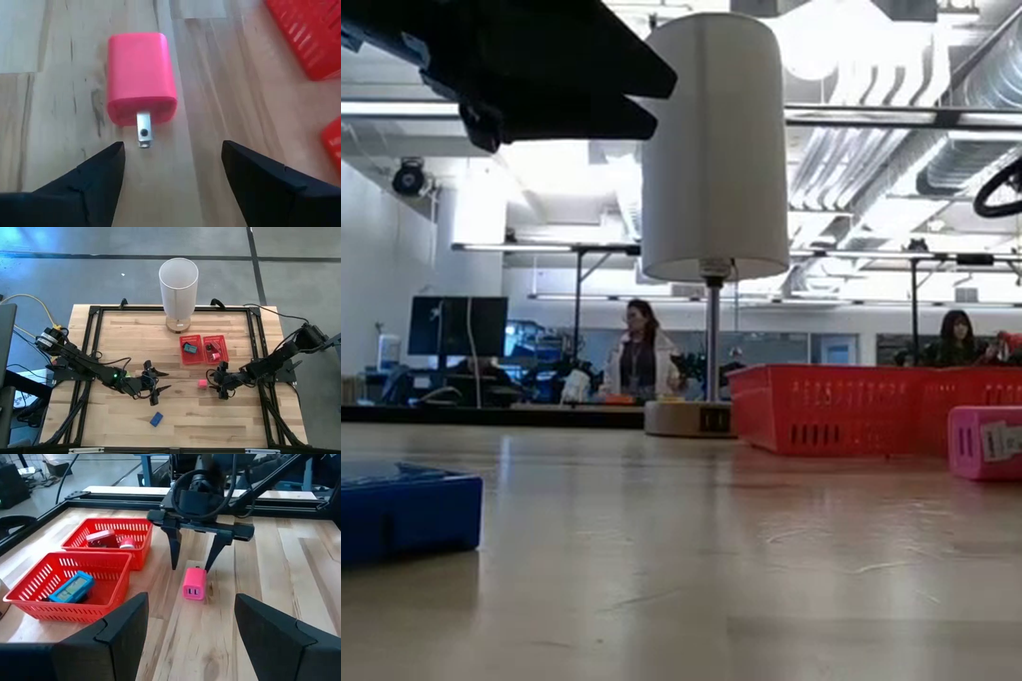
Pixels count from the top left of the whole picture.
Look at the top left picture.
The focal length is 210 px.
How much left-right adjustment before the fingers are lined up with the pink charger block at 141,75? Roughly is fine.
Left 2 cm
